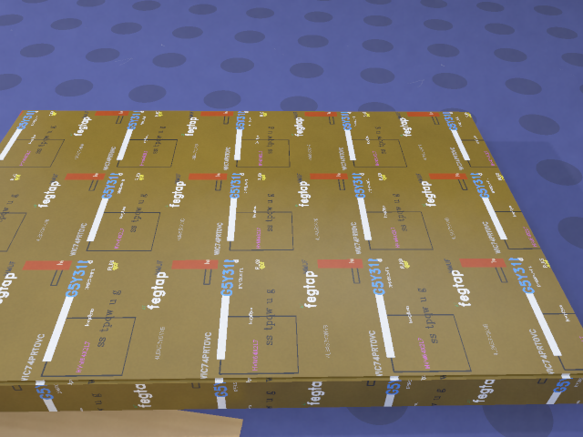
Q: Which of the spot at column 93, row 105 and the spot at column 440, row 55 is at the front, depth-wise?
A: It's the spot at column 93, row 105.
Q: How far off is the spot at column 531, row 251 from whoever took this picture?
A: About 21.6 cm.
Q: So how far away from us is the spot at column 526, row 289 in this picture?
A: Around 20.1 cm.
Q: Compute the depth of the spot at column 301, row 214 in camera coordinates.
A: 23.1 cm from the camera.
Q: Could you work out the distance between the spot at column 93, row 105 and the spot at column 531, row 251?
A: The distance is about 25.6 cm.
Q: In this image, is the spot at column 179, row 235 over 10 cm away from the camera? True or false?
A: True.
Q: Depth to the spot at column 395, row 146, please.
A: 27.1 cm, roughly.
